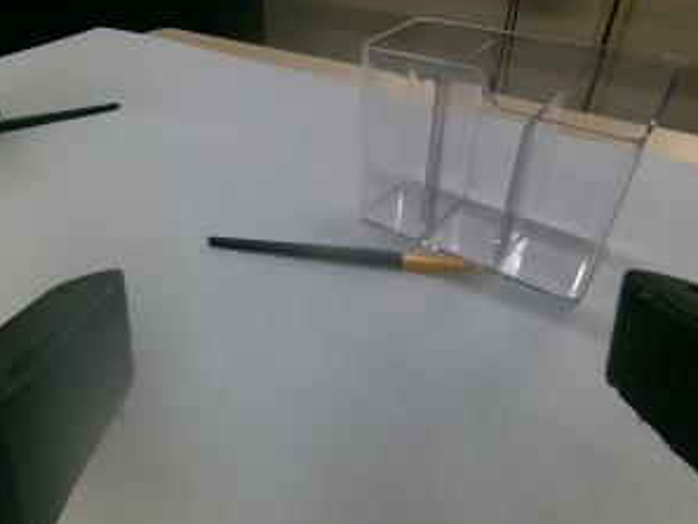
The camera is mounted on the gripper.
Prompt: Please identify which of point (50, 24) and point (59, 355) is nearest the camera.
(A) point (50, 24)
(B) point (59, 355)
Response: B

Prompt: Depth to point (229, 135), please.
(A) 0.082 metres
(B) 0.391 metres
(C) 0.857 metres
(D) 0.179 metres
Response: B

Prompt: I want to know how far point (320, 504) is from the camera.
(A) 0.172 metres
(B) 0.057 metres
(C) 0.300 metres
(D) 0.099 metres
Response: A

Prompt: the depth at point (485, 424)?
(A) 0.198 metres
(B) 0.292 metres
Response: A

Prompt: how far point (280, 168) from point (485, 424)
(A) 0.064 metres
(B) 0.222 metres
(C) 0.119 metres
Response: B

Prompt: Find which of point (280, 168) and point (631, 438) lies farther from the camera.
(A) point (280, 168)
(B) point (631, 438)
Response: A

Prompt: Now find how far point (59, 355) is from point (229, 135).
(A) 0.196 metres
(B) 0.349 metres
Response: B

